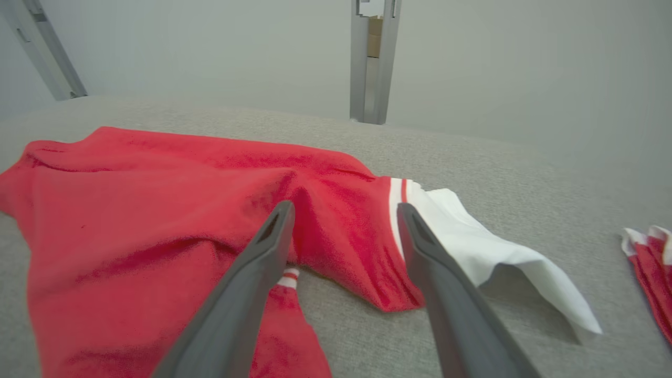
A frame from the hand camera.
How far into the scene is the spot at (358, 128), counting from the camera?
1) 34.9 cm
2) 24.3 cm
1

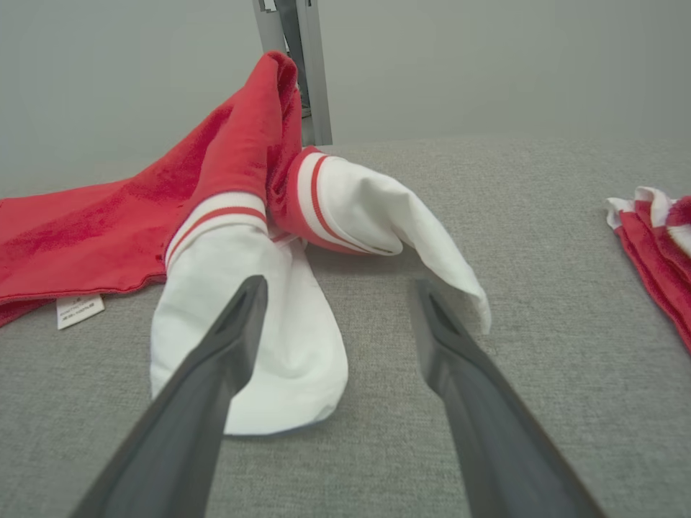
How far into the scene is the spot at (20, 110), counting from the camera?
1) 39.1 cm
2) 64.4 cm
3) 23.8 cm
2

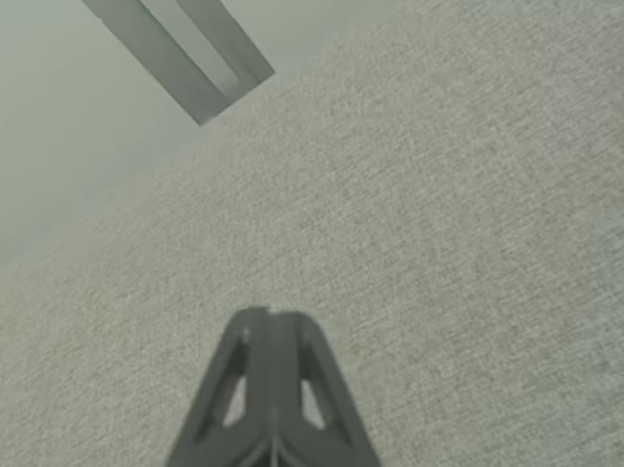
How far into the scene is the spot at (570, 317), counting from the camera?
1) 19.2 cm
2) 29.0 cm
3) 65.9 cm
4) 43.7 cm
1

